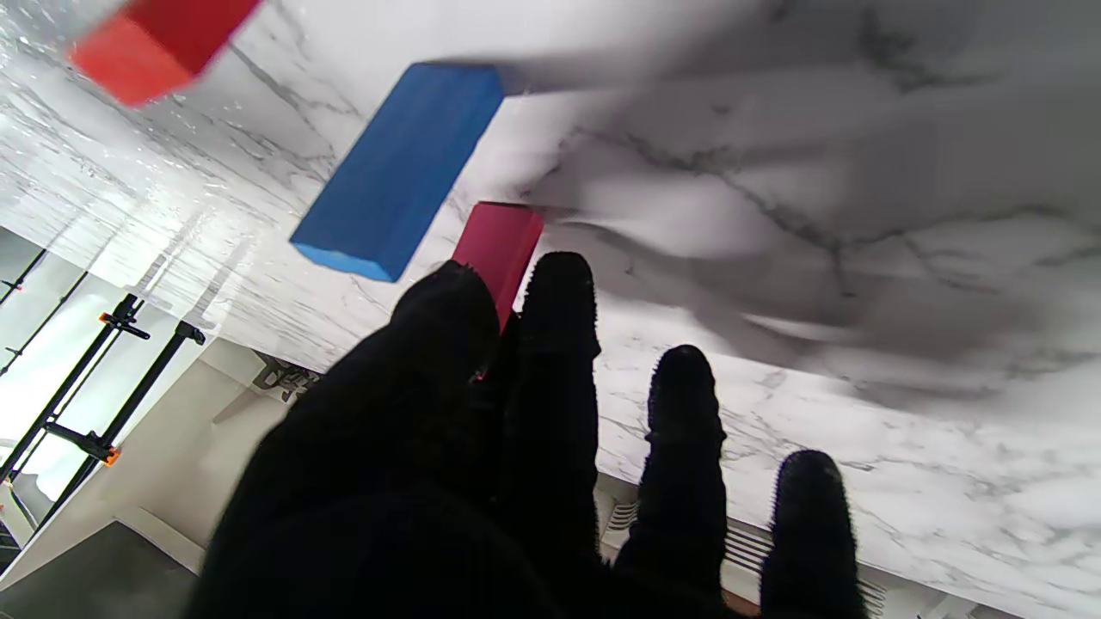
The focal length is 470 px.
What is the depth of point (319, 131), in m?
0.12
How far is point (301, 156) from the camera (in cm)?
13.9
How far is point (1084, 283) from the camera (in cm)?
7.6
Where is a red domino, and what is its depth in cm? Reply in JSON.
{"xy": [158, 42], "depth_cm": 4.2}
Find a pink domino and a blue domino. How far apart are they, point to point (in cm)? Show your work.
Pink domino: at (499, 248), depth ~ 11.6 cm
Blue domino: at (401, 168), depth ~ 7.6 cm
Difference across the image ~ 1.4 cm
Depth difference = 11.6 - 7.6 = 4.0 cm
Straight-line distance = sqrt(difference across the image**2 + depth difference**2) = sqrt(1.4**2 + 4.0**2) = 4.2 cm
